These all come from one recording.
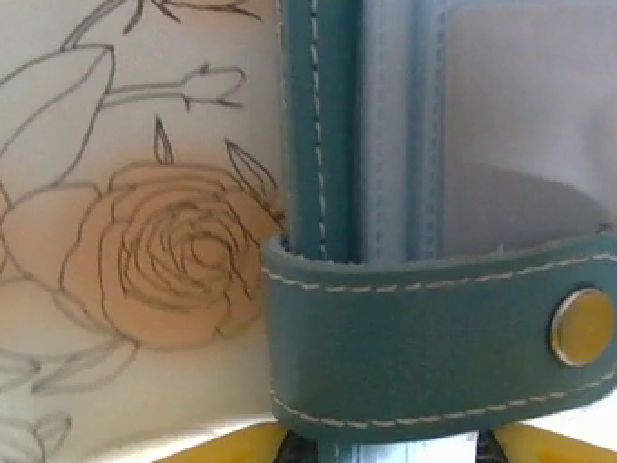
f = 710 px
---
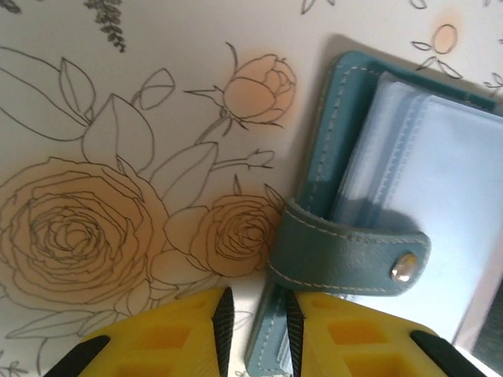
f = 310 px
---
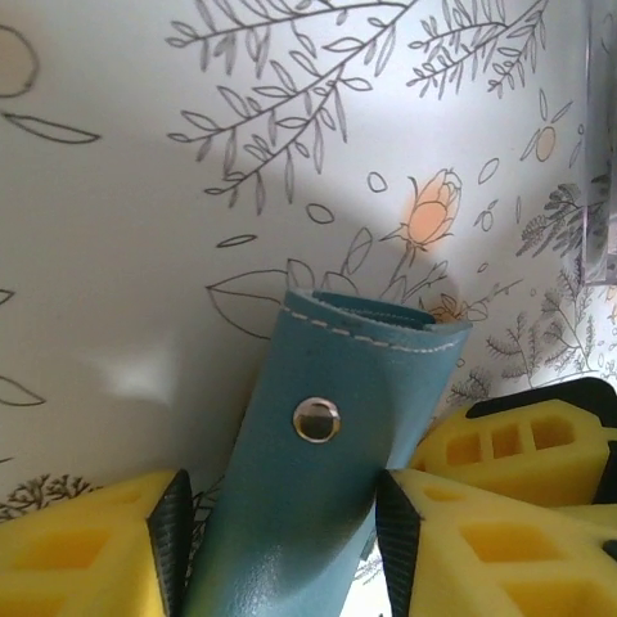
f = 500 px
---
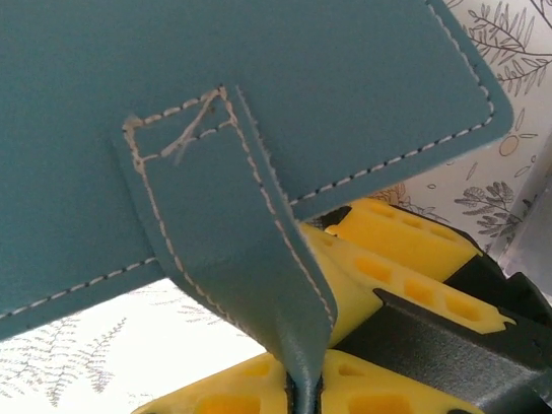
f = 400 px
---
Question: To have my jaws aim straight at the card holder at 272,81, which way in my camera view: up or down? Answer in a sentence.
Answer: In the camera picture, the vertical way to aim at the card holder at 272,81 is up.

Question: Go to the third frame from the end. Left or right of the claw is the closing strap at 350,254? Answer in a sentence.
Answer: The side of the gripper that the closing strap at 350,254 is on is the right.

